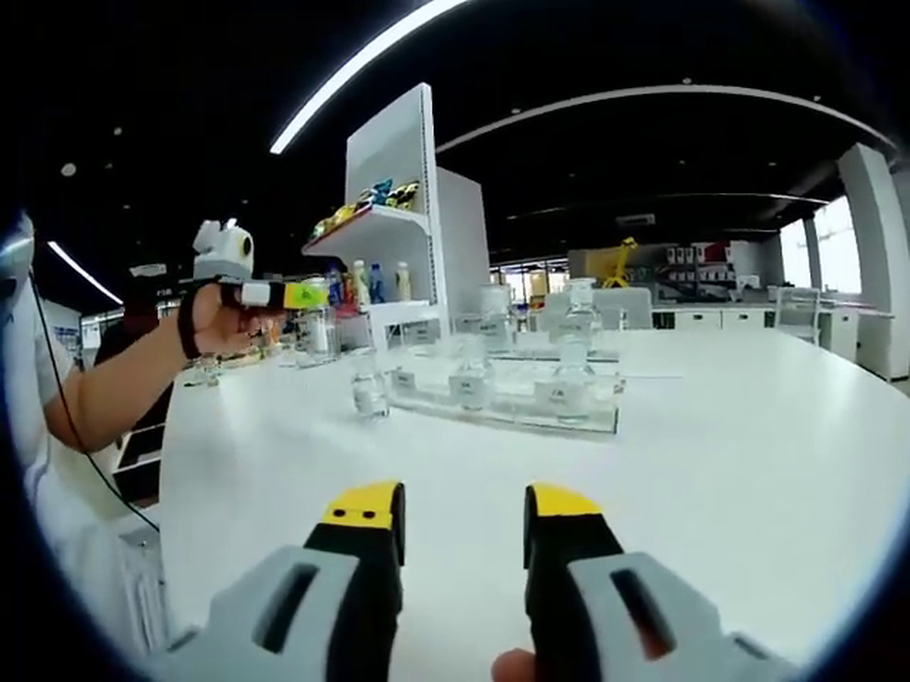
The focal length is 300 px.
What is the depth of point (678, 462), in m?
0.185
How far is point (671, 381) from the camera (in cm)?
37.9
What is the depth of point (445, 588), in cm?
11.2
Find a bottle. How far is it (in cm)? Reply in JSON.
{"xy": [371, 397], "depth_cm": 36.2}
